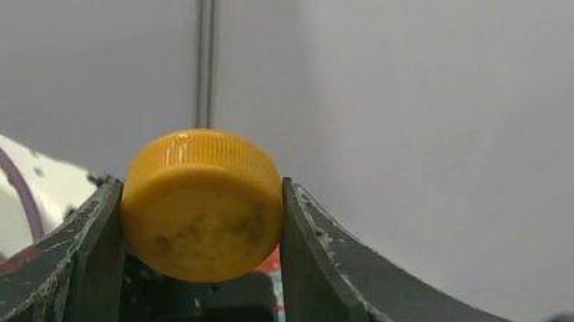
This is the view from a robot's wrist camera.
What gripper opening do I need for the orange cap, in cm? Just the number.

3.6

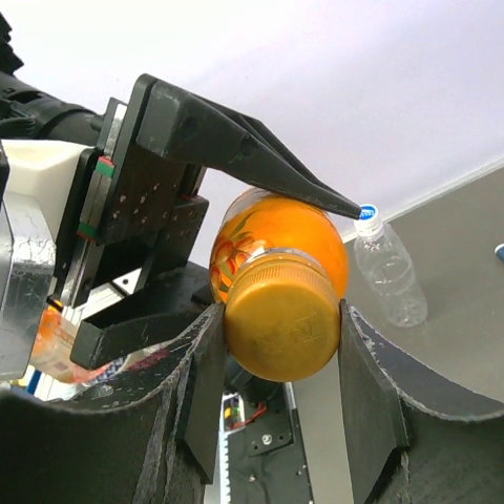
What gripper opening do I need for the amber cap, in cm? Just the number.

3.6

